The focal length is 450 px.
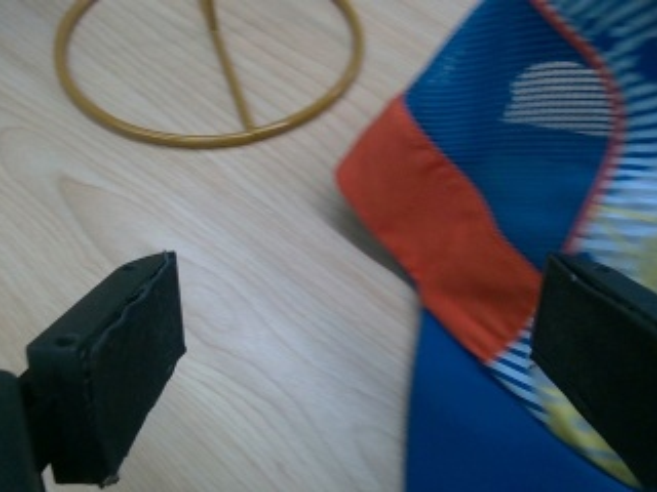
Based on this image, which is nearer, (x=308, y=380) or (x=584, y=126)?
(x=584, y=126)

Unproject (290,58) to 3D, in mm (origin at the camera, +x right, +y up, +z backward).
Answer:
(-20, 98, -231)

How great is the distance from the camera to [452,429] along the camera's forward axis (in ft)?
0.455

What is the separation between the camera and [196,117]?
20.5 centimetres

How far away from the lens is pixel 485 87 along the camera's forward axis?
0.449 feet

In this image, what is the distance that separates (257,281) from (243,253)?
0.014 metres

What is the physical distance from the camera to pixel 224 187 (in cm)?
18.7

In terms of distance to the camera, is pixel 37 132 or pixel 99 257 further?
pixel 37 132

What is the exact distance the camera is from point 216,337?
6.05 inches

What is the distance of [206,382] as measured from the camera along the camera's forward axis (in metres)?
0.146

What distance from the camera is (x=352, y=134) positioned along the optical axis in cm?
20.7

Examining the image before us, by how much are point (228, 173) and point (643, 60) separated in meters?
0.145

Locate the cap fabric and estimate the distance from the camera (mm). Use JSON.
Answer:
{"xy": [501, 185], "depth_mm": 139}

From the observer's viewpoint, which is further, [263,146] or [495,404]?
[263,146]

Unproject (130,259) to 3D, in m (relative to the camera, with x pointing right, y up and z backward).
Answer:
(-0.075, -0.005, -0.167)

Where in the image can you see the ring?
(208,132)

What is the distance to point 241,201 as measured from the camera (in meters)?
0.183

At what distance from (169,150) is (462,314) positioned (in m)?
0.139

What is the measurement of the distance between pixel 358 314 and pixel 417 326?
0.022 m
